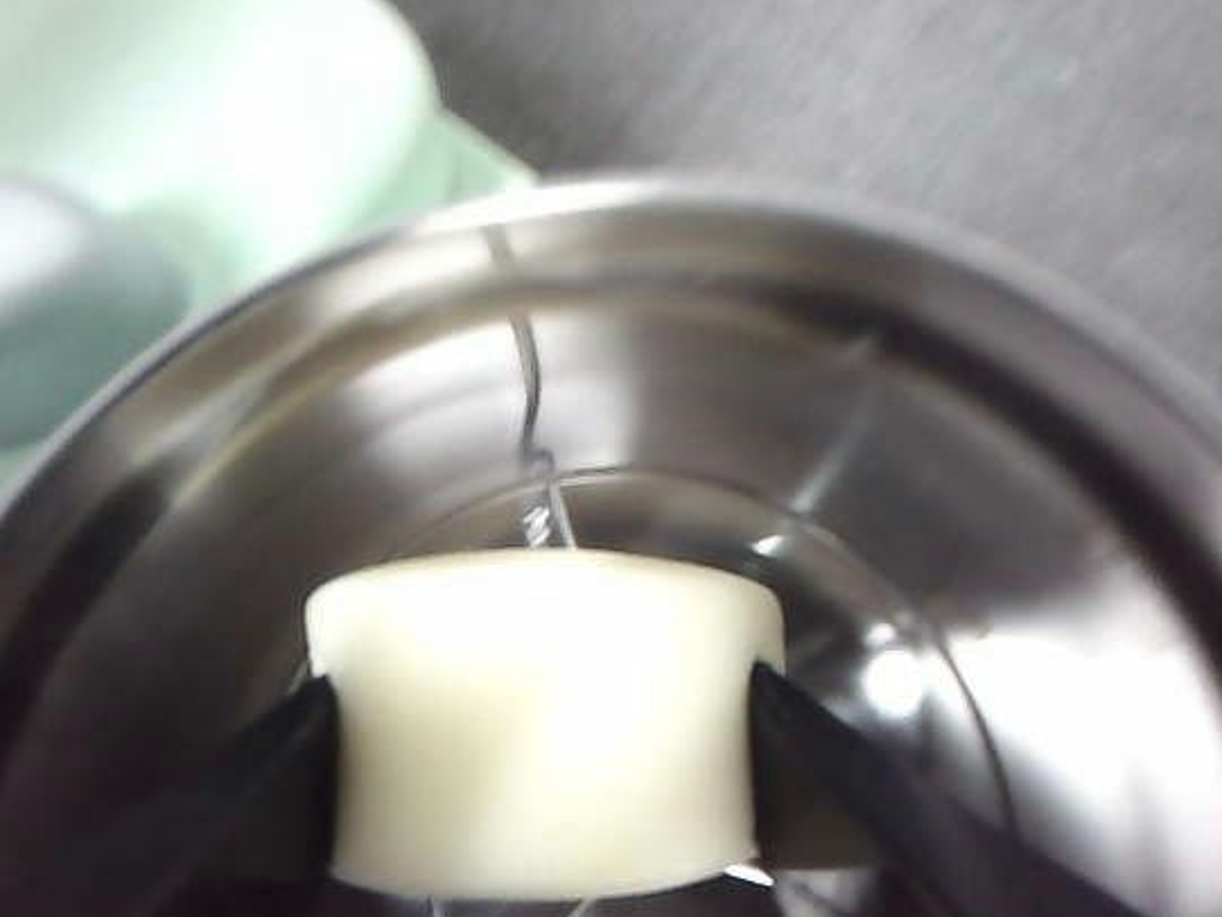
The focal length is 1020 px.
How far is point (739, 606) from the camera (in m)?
0.143
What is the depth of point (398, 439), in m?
0.157
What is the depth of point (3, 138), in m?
0.163
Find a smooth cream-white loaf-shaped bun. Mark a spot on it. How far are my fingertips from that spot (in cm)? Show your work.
Where the fingertips would meet: pixel (550, 701), depth ≈ 12.3 cm
Smooth cream-white loaf-shaped bun: pixel (540, 703), depth ≈ 12.4 cm
Ahead = object depth − fingertip depth = 12.4 − 12.3 = 0.1 cm
Right of the fingertips ≈ -0.1 cm
Down from the fingertips ≈ 0.0 cm
Total distance = √(ahead² + right² + down²) = √(0.1² + (-0.1)² + 0.0²) = 0.1 cm
